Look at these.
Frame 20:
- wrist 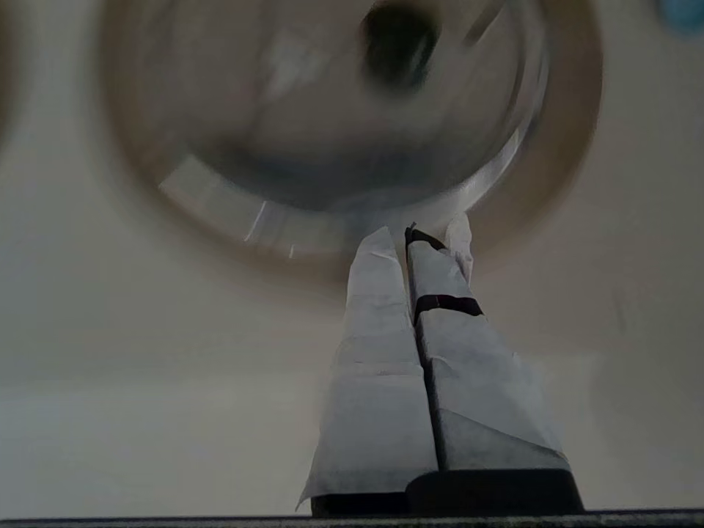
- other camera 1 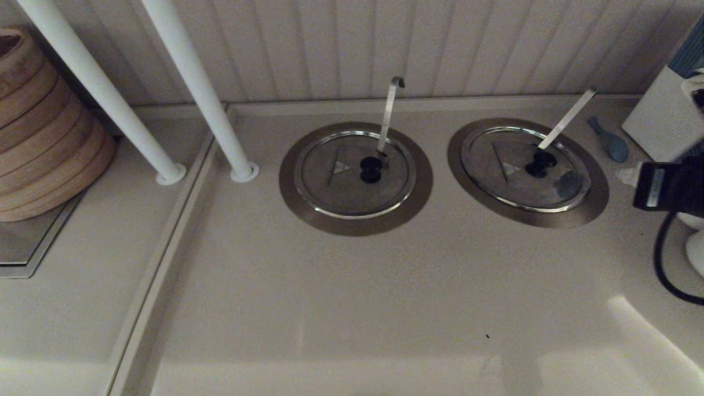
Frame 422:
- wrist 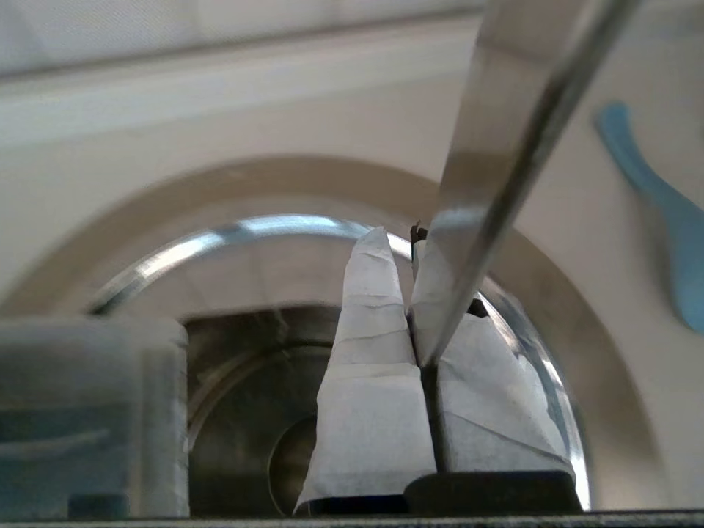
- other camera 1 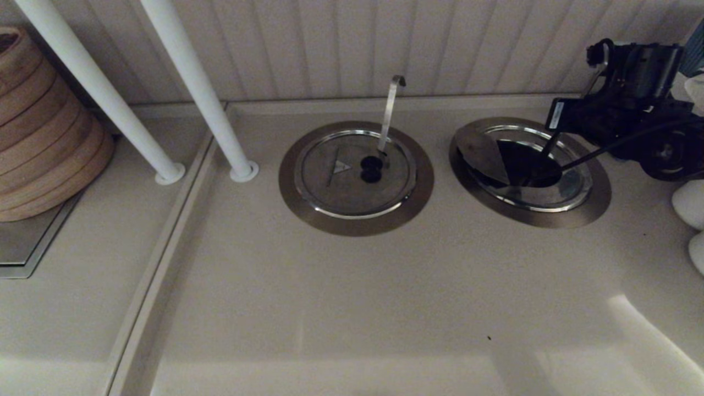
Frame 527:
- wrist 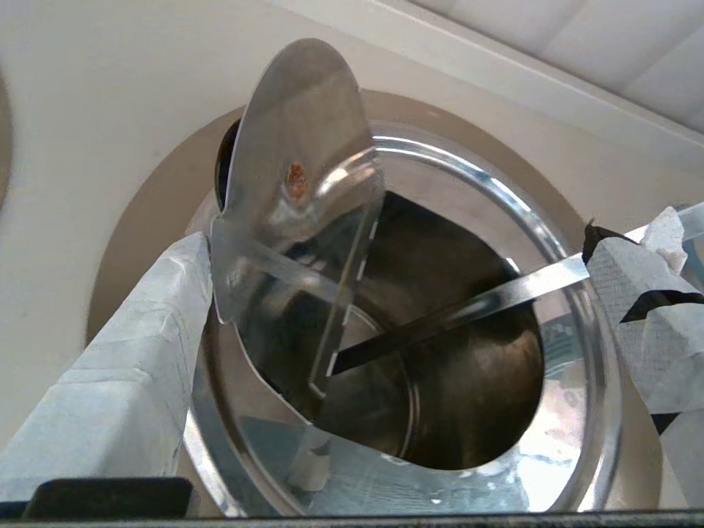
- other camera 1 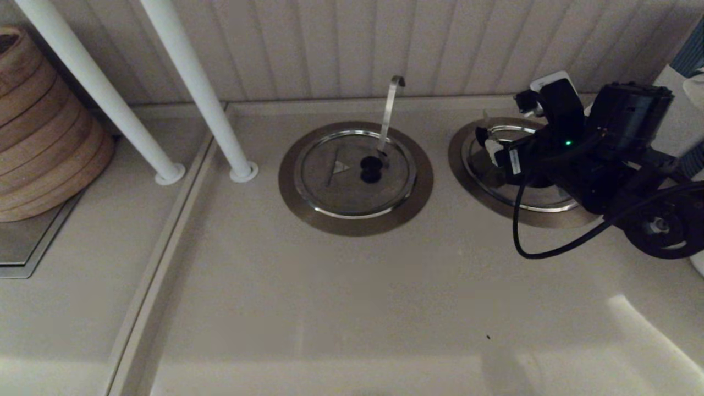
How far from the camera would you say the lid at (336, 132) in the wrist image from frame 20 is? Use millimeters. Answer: 271
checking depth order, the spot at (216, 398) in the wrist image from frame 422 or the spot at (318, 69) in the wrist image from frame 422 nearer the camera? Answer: spot at (216, 398) in the wrist image from frame 422
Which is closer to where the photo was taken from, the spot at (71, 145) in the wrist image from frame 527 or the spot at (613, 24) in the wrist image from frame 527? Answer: spot at (71, 145) in the wrist image from frame 527
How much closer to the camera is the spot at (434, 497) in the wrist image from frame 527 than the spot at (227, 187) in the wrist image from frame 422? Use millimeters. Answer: 38
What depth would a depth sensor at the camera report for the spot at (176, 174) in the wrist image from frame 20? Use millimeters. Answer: 269
